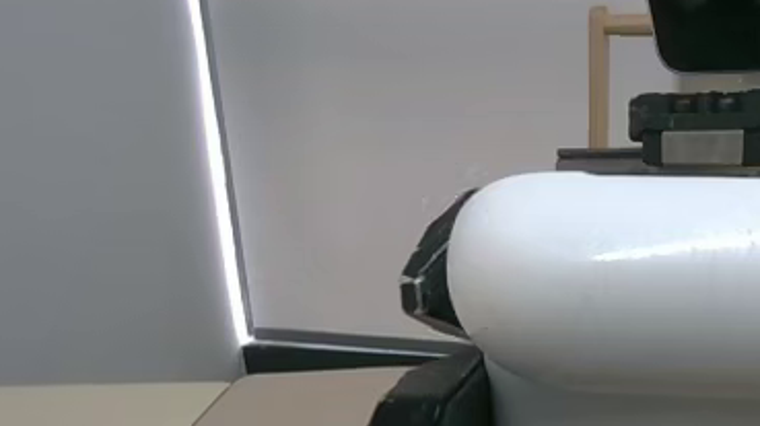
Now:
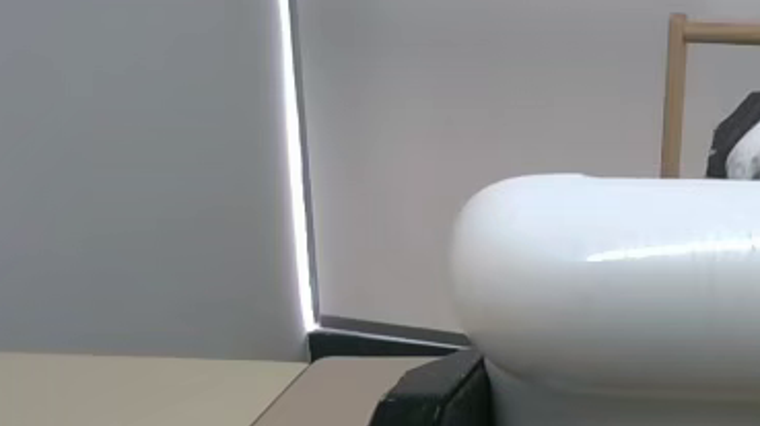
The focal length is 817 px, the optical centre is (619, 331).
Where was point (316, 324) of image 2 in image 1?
[250, 336]
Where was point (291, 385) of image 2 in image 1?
[216, 402]
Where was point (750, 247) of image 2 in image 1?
moved
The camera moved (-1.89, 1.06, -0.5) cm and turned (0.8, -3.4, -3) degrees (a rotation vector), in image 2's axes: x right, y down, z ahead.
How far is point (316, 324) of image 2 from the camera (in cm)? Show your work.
In image 1: (250, 336)
Lens distortion: small
Corrected for the turn = (250, 336) rotated by (-0.8, 3.4, 3) degrees = (307, 330)
Disparity in x = 307 - 316 = -9 px, too small to triangulate
Depth ≈ 148.3 cm
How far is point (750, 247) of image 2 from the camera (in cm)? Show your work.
In image 1: it moved, so can't triangulate
Depth ≈ 7.8 cm
